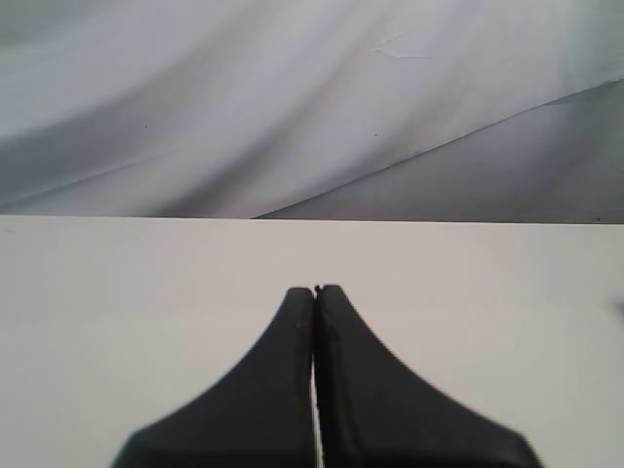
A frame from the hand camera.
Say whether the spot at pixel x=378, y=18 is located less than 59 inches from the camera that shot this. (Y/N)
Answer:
Y
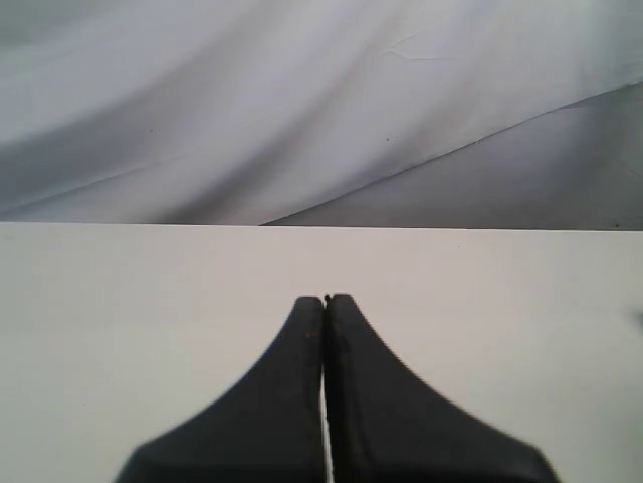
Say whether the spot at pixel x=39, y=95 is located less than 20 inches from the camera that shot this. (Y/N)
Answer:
N
